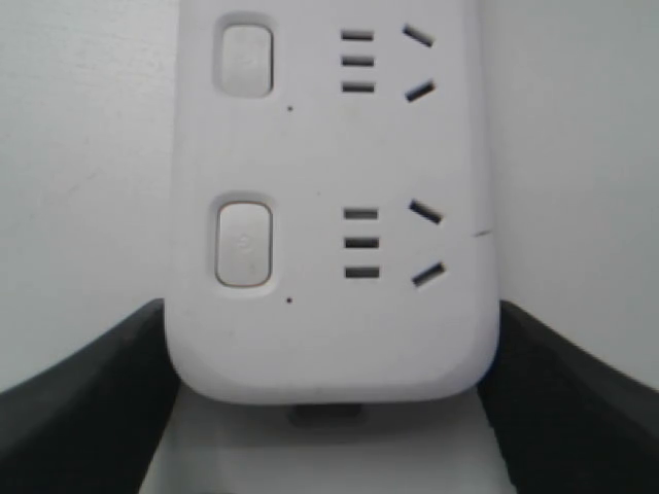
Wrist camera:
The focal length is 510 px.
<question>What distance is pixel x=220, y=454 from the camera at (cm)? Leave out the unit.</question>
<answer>11.8</answer>
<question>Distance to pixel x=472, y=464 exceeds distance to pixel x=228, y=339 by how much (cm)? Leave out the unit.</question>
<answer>2.6</answer>
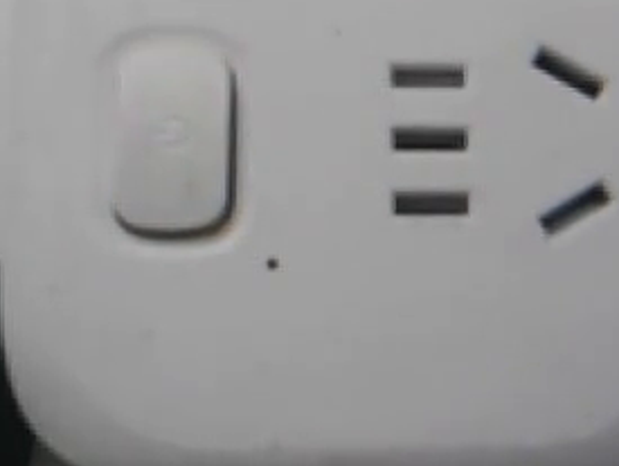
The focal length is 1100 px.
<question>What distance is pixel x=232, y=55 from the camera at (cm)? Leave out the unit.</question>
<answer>9.9</answer>
